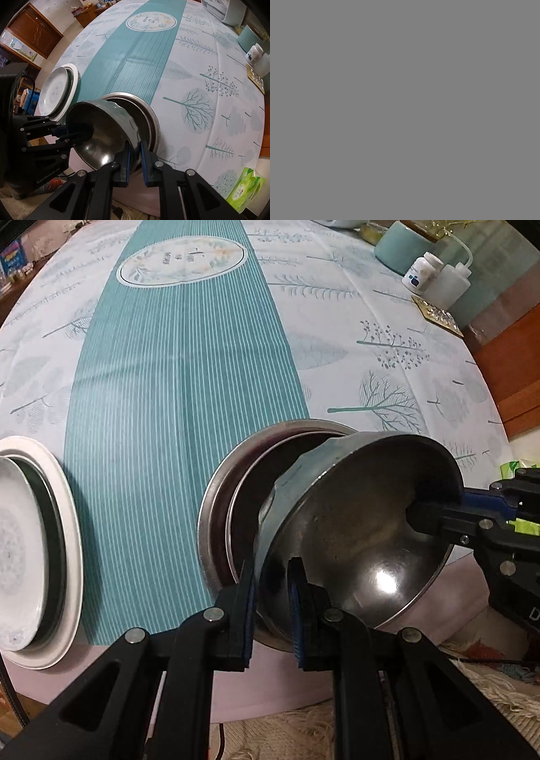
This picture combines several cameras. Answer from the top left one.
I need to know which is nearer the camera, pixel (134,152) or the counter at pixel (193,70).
Pixel (134,152)
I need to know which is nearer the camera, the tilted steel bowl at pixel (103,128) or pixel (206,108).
The tilted steel bowl at pixel (103,128)
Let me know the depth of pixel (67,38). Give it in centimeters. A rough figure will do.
184 centimeters
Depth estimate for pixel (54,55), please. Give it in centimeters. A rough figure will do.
179 centimeters
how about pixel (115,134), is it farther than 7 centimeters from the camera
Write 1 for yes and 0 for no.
1
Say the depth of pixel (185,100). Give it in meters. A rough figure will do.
0.20 meters
